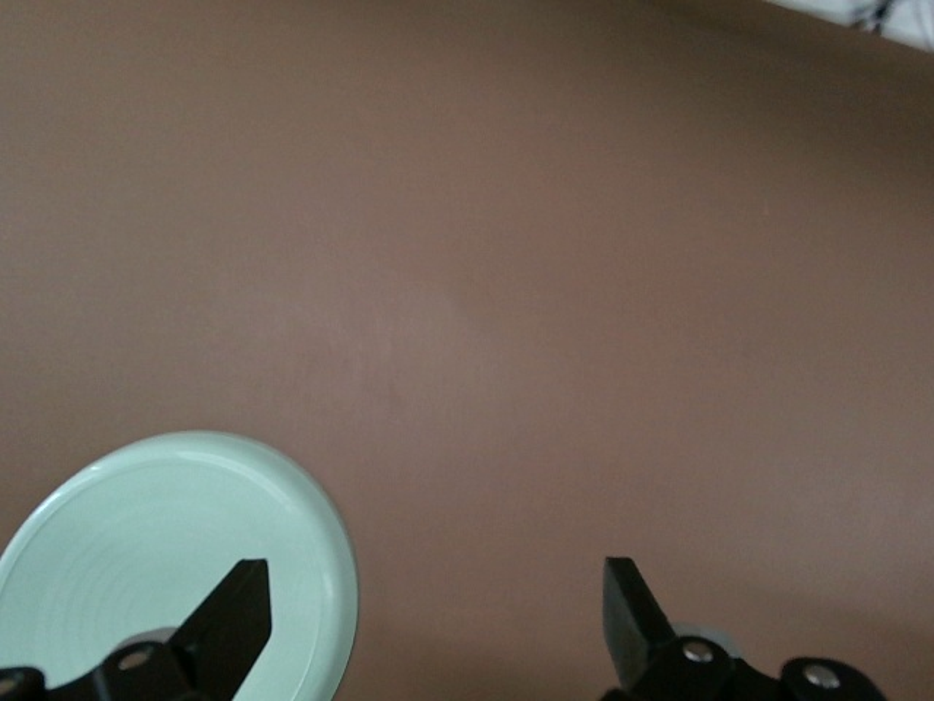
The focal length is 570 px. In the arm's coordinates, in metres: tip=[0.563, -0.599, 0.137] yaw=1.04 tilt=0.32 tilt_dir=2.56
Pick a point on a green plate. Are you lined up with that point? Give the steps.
Green plate: pixel (175, 564)
Where the gripper would land: (450, 533)
Gap right in the image ≈ -0.142 m
Gap up in the image ≈ -0.013 m
Image right, in the arm's axes = (cos(yaw), sin(yaw)) = (cos(1.04), sin(1.04)) = (0.506, 0.862)
Image up, in the arm's axes = (-sin(yaw), cos(yaw)) = (-0.862, 0.506)
Move = gap right · image right + gap up · image up = -0.142 · (0.506, 0.862) + (-0.013) · (-0.862, 0.506) = (-0.061, -0.129) m
Goal = tip + move = (0.563, -0.599) + (-0.061, -0.129) = (0.502, -0.728) m
Length of the move = √((-0.061)² + (-0.129)²) = 0.143 m
Lined up (within 0.02 m)? 0.143 ≥ 0.02, so no
